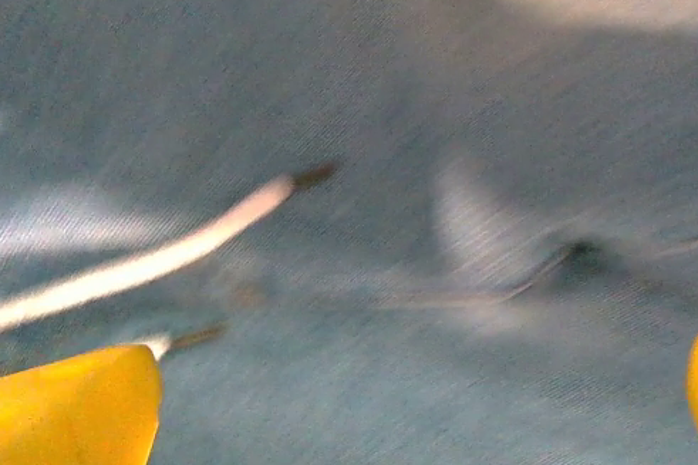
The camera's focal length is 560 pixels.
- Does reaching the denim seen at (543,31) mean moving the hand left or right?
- Right.
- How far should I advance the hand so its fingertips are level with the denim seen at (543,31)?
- About 15.2 cm.
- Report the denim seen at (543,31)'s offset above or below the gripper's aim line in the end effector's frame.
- Up: 2.3 cm.
